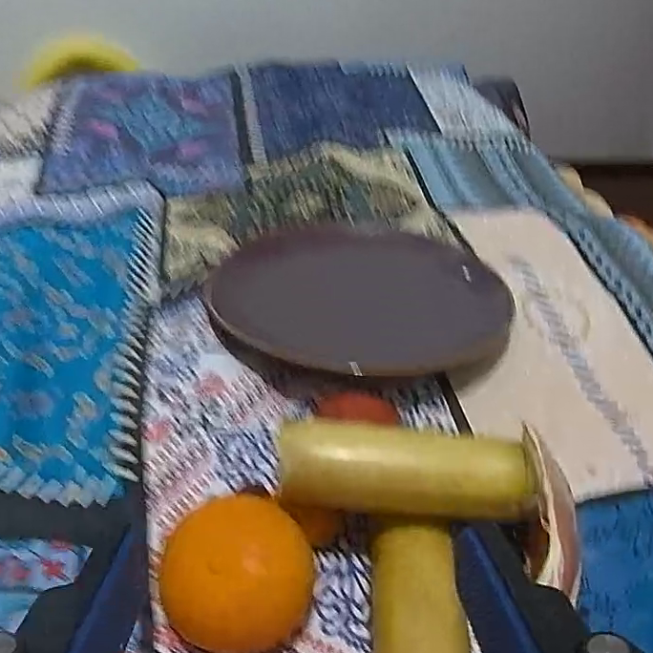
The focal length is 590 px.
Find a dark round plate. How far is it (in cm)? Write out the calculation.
Location: (359, 299)
Edges: (204, 286), (514, 317)
Span in pixels = √((514 - 204)² + (317 - 286)²) = 312 px
Actual span ≈ 19.3 cm
Distance from the camera = focal length × actual span / span in pixels = 590 × 19.3 / 312 = 36.5 cm
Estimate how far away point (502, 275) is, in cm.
40.9
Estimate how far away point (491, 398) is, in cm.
32.1
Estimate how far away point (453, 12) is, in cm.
133.4
